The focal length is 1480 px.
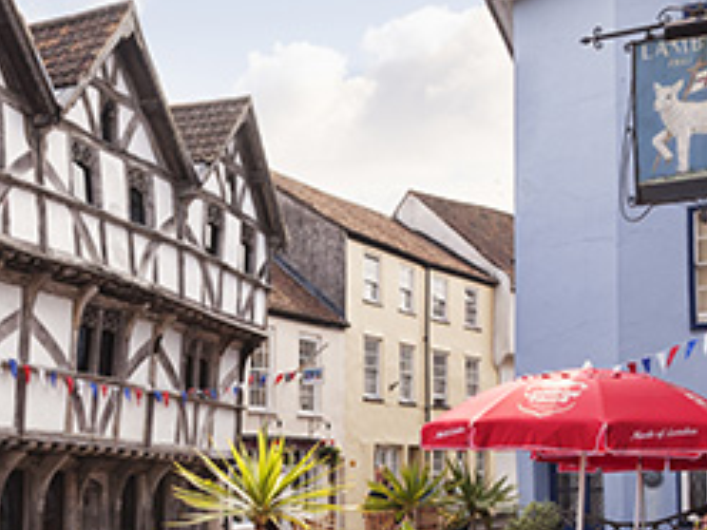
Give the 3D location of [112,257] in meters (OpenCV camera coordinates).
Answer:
(-4.06, -0.12, 24.80)

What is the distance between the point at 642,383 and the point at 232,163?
2085cm

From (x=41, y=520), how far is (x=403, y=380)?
1924 cm

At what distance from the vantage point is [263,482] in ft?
34.9

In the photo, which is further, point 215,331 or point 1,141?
point 215,331

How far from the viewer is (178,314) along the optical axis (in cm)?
2803

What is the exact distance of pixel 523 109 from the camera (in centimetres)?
2421

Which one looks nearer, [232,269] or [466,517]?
[466,517]

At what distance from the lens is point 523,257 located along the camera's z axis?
2415 centimetres

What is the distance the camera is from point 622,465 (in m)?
14.4

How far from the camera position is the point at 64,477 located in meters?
24.6

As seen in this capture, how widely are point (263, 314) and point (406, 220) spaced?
16.4 metres

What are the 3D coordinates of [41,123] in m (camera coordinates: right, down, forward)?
(-4.80, -2.18, 22.62)

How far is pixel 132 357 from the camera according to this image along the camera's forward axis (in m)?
26.5

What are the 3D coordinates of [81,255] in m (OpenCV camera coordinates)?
(-4.37, -0.17, 23.56)

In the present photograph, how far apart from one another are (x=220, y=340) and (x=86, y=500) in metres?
6.36

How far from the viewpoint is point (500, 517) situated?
2260 cm

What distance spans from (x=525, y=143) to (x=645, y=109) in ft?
40.7

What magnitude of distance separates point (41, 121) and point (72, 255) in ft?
7.14

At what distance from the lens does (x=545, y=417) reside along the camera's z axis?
34.5ft
